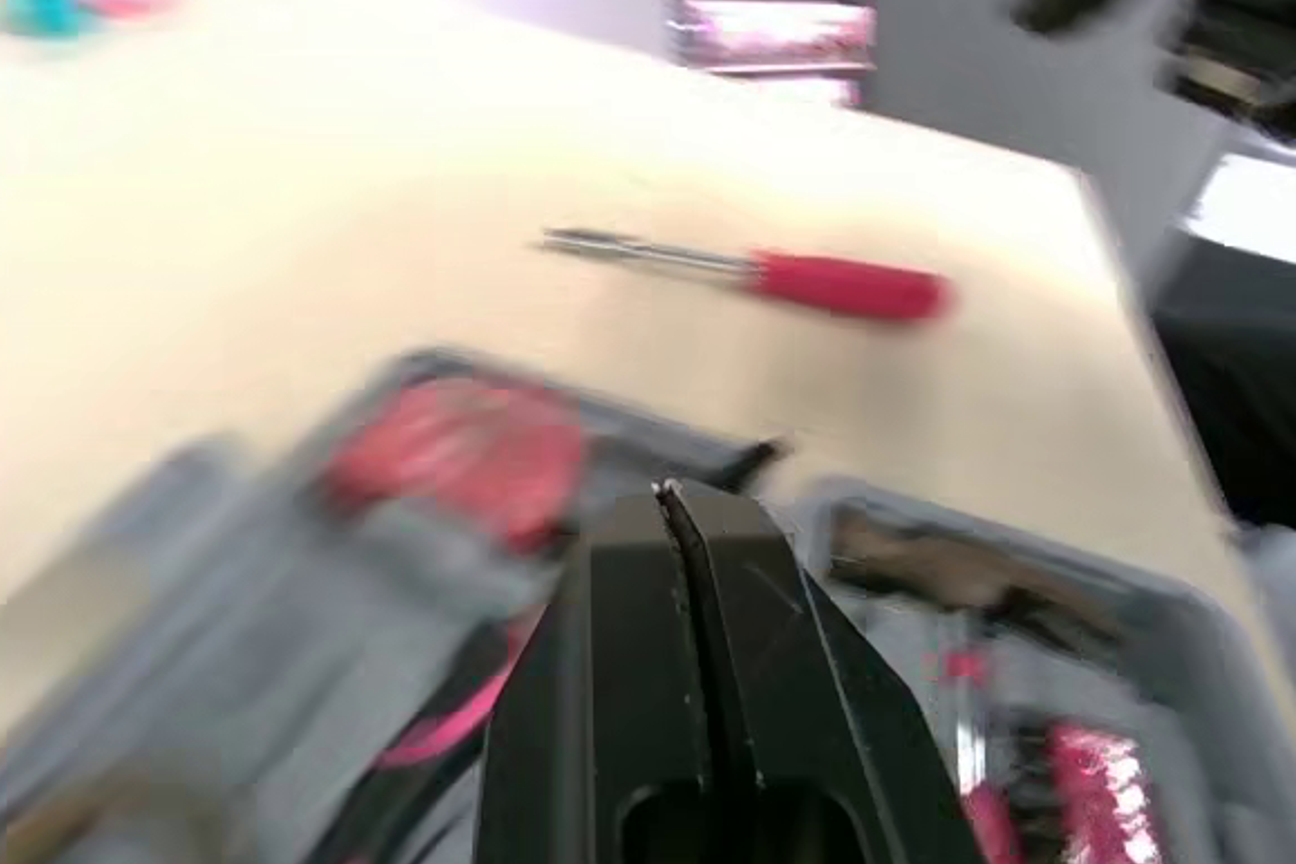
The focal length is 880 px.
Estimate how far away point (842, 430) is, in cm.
30.4
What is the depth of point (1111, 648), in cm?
22.5
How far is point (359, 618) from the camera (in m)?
0.192
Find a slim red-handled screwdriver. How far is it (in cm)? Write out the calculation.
Position in the image: (836, 285)
Endpoints: (545, 239), (945, 302)
Apparent size = sqrt((945 - 545)**2 + (302 - 239)**2) = 405 px
Actual size ~ 17.1 cm
Depth = focal length * actual size / apparent size = 880 * 17.1 / 405 = 37.2 cm
